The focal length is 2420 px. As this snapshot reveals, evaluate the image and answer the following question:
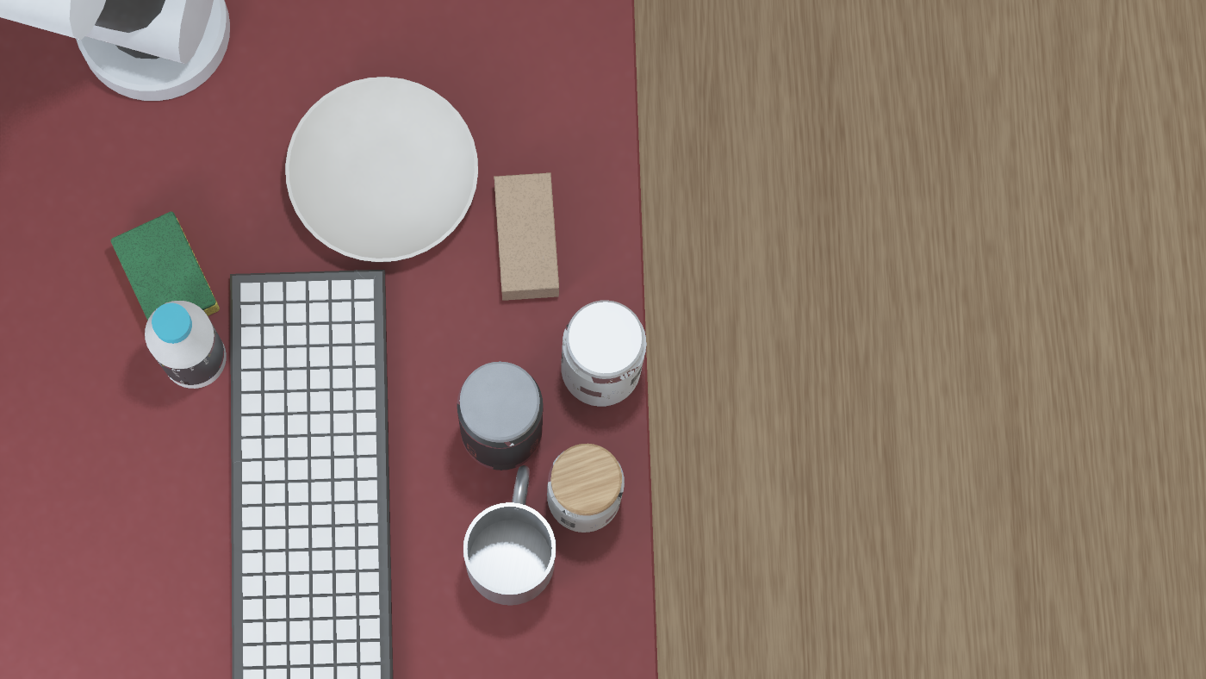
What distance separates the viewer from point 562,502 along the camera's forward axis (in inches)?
75.44

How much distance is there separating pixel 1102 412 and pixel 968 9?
536 mm

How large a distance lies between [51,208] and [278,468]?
30.3cm

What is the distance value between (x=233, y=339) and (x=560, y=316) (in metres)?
0.275

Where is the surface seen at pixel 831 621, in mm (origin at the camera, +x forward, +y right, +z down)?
(2876, 272, 336)

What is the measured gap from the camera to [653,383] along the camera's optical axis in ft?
9.617

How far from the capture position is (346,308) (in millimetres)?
2028

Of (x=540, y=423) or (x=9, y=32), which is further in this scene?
(x=9, y=32)

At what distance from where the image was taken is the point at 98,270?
2046 millimetres

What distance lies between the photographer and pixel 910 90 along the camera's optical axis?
302.0 centimetres

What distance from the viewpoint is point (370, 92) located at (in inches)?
81.14

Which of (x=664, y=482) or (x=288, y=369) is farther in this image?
(x=664, y=482)

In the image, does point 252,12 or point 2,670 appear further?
point 252,12

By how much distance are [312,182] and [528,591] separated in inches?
15.90

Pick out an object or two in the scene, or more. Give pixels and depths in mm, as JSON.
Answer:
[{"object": "jar", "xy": [602, 352], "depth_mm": 1919}, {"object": "bottle", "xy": [185, 344], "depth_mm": 1917}]

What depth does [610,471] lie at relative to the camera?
192.2 cm

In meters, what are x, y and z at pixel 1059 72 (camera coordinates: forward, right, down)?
(3.031, 0.573, -0.334)

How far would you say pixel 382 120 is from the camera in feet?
6.802
